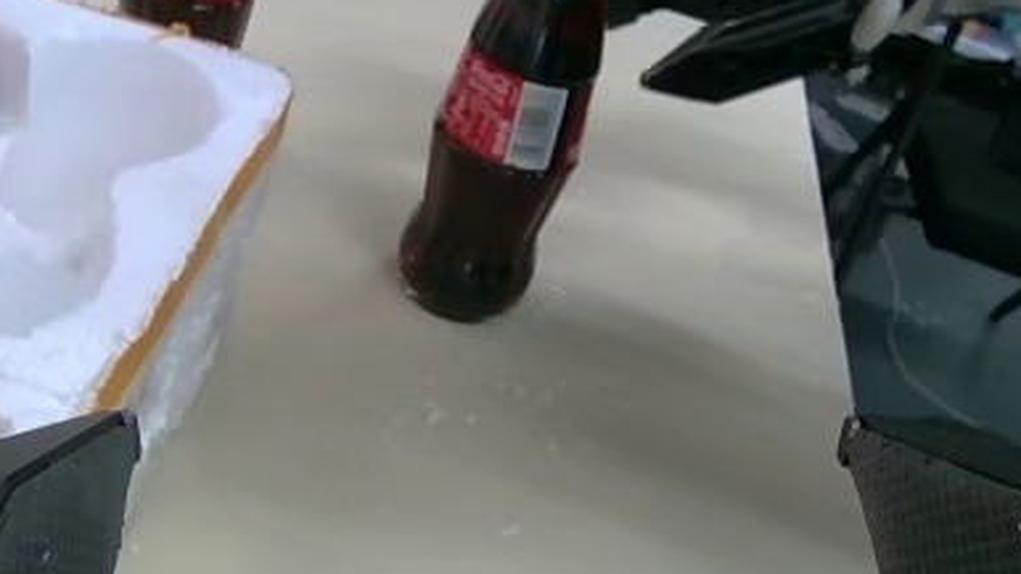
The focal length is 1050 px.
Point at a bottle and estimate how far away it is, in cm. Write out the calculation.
Pixel: (511, 115)
Endpoints: (464, 57), (588, 104)
Size in pixels = √((588 − 464)² + (104 − 57)²) = 133 px
Real size ≈ 4.6 cm
Depth = focal length × real size / size in pixels = 1050 × 4.6 / 133 = 36.3 cm
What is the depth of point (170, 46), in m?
0.329
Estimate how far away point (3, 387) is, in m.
0.207
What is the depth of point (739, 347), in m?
0.446
